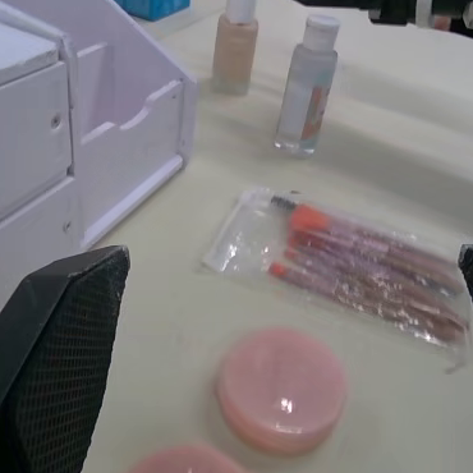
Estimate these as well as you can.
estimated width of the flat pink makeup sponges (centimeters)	5.5
